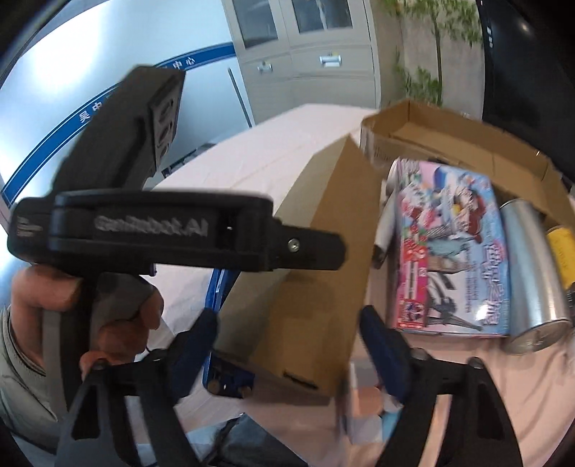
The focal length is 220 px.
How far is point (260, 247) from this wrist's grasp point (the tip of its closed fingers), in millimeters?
71

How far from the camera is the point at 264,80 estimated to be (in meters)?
1.10

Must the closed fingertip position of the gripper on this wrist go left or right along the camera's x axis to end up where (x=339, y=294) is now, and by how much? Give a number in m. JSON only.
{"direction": "right", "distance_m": 0.035}

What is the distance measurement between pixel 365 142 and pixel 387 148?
0.167 feet

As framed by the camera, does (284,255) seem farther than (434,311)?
No

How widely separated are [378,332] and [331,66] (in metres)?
1.16

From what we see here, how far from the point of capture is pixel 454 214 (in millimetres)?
213

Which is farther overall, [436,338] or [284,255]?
[436,338]

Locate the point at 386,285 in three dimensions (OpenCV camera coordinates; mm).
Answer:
(104, 38, 218)

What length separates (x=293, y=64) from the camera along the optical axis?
2.950 ft

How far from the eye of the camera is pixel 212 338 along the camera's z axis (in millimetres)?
95

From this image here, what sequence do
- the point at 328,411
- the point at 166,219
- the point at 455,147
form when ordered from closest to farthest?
the point at 166,219 → the point at 328,411 → the point at 455,147

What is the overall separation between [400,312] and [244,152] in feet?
1.59

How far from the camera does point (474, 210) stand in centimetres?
20.4

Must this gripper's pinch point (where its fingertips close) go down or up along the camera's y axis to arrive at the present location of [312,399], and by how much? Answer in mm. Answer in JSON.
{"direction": "down", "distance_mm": 92}

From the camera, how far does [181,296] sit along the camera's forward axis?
0.826 ft

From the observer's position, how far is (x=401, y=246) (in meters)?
0.21

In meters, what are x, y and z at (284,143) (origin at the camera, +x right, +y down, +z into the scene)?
(-0.008, -0.250, 0.493)

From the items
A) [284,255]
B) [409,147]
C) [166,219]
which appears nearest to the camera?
[166,219]

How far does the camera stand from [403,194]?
0.24 metres

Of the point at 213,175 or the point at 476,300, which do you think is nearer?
the point at 476,300

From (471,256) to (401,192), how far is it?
4.59 inches

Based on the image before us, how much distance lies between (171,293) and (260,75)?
141.0 centimetres

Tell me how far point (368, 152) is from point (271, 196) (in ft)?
0.60

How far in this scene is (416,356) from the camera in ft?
0.23

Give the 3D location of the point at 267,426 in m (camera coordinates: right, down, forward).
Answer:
(-0.017, 0.154, 0.148)

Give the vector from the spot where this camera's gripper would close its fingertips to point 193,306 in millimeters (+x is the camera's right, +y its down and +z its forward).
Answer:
(-111, 31, 110)
